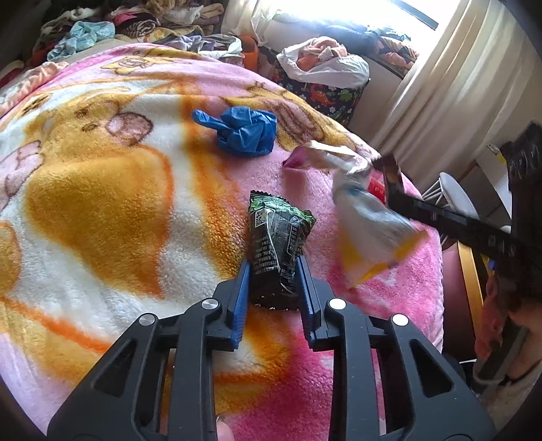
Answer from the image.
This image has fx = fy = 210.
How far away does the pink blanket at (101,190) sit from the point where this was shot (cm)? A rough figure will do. 10
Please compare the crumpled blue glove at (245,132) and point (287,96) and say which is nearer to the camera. crumpled blue glove at (245,132)
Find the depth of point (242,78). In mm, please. 279
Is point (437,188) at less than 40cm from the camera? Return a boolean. False
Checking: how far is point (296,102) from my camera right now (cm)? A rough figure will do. 27
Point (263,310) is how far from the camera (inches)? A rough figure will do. 4
